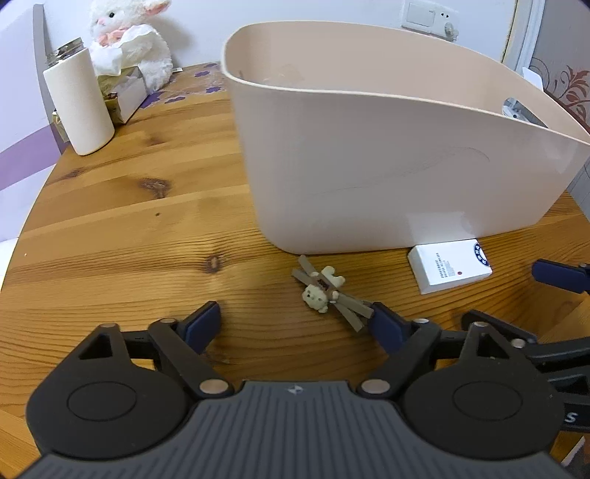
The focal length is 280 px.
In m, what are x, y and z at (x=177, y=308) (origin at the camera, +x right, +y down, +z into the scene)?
(-0.076, 0.044, 0.160)

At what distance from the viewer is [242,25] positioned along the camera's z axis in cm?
41.9

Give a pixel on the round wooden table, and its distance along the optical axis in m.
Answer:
[148,221], 0.203 m

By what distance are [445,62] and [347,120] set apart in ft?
0.887

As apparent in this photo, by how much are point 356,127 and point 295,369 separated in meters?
0.124

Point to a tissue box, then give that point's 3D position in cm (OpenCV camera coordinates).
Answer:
[125, 92], at (-24.5, -21.2, 29.8)

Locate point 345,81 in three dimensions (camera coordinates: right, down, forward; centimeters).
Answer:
(5.3, -17.1, 25.7)

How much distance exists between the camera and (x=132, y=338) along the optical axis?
3.36 inches

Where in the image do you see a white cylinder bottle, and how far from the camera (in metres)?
(79, 102), 0.218 metres

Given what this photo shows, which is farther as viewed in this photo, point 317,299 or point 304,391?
point 317,299

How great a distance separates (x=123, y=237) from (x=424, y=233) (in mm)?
226

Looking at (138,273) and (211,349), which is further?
(138,273)

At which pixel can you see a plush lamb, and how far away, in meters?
(129,37), 0.282 meters

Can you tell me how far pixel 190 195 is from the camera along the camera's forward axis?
22.1cm

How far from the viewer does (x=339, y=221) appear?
5.73 inches

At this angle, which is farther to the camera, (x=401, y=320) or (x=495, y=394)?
(x=401, y=320)

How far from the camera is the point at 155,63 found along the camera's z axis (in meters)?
0.353

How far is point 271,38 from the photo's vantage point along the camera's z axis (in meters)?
0.209

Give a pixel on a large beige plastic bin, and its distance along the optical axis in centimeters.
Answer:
(369,162), 11.0 centimeters

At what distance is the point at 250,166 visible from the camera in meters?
0.127

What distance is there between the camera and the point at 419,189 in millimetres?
126

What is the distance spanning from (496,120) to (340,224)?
0.098 metres
